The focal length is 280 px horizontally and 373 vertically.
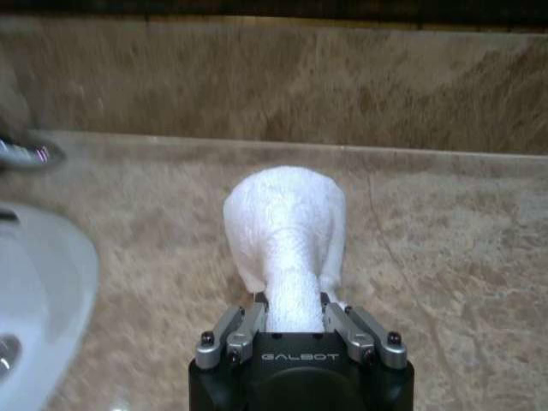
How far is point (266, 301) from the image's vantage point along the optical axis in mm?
174

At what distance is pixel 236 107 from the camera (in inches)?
15.58

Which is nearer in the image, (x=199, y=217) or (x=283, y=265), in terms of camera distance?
(x=283, y=265)

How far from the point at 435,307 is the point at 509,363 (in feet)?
0.179

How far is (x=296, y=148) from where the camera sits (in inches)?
15.95

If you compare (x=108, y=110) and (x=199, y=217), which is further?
(x=108, y=110)

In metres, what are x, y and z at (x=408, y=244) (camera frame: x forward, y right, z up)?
(0.286, 0.137, -0.028)

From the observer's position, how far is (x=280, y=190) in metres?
0.219

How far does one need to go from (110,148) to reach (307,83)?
0.292m

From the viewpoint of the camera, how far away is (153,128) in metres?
0.420

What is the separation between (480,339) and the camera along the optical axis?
8.64 inches

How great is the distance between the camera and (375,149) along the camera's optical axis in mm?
398

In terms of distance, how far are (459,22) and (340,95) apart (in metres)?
0.148

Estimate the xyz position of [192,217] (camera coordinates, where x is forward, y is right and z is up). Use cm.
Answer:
(31.1, -9.4, -0.8)

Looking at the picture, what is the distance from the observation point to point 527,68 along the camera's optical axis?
342mm

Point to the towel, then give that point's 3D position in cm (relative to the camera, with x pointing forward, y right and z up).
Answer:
(286, 226), at (20.0, 0.7, -1.0)

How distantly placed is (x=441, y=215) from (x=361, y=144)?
13.2cm
